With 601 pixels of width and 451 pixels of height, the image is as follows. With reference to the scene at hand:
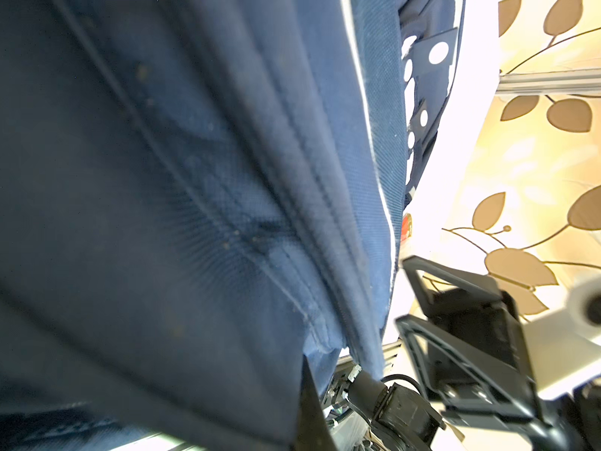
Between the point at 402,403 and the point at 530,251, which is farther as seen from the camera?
the point at 530,251

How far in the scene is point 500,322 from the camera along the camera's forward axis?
21.5 centimetres

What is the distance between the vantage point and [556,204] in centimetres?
62.8

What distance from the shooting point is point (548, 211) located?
63.3 centimetres

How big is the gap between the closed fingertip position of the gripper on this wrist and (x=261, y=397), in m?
0.031

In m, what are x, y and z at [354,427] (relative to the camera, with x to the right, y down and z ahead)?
(0.113, 0.399, 0.539)

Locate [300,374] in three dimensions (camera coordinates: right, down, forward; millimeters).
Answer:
(0, 43, 77)

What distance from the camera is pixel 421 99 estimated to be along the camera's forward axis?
0.275 m

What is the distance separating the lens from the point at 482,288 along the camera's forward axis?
0.224 metres

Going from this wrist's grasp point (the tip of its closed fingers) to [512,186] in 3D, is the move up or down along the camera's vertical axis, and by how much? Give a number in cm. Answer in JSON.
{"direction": "up", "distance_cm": 14.5}

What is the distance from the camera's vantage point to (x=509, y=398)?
0.178 metres

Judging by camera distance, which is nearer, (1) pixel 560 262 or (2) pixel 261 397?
(2) pixel 261 397

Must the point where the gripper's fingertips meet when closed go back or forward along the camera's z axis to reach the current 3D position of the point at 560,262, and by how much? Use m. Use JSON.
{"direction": "forward", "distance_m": 0.508}

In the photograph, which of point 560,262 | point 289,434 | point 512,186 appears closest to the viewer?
point 289,434

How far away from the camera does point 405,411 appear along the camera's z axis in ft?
1.365

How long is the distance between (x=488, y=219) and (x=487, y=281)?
0.578 meters

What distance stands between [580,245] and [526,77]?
412mm

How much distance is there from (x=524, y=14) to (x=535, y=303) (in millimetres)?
588

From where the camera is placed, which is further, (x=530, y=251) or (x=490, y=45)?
(x=530, y=251)

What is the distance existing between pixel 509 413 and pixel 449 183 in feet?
1.732

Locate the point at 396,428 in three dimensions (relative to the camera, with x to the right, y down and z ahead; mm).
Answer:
(148, 295, 400)

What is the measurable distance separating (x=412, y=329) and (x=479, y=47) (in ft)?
1.854

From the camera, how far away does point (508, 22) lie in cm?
58.1

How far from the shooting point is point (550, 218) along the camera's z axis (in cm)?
62.8

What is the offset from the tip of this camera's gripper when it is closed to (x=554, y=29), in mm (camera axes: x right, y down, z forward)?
(540, -438, 468)

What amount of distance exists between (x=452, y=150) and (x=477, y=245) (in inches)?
10.83

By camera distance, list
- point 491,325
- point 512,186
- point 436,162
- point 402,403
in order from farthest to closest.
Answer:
point 512,186 > point 436,162 > point 402,403 > point 491,325
